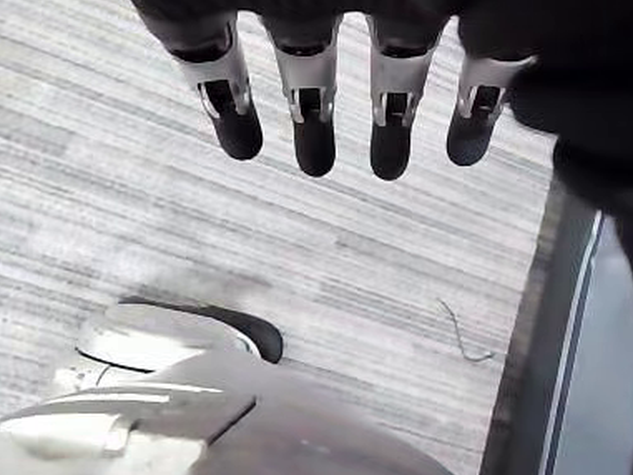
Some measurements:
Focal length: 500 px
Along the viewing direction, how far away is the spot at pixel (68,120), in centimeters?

Approximately 63.8 cm.

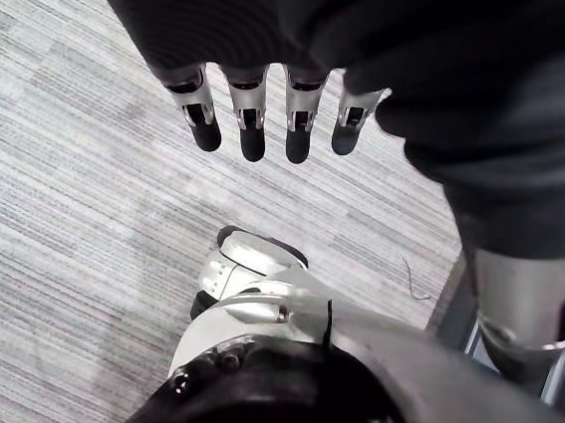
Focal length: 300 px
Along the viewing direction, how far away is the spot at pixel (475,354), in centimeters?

Approximately 51.3 cm.

